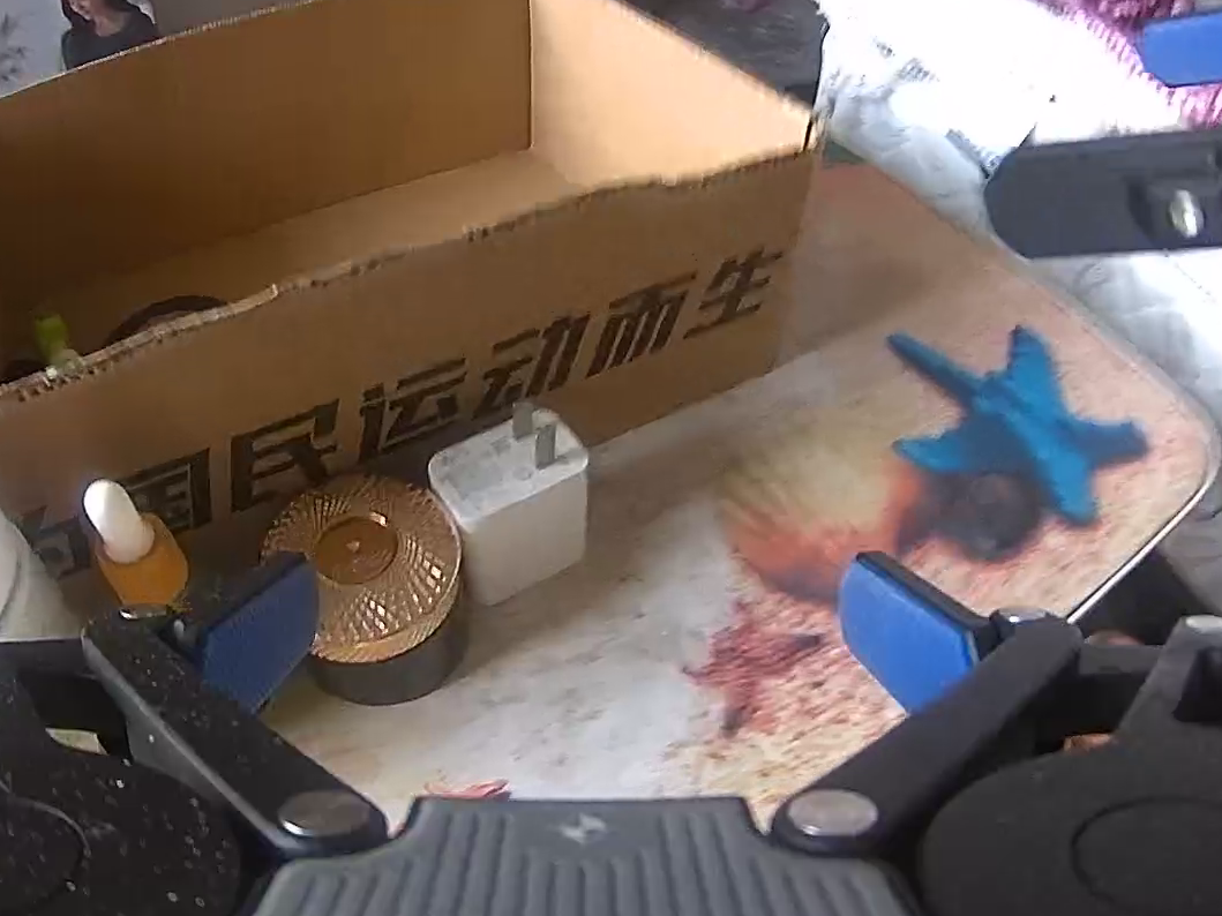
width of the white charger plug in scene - 4.1 cm
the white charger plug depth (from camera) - 24.0 cm
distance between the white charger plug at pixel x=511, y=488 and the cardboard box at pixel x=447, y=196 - 23.8 cm
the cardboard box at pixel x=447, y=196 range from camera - 43.9 cm
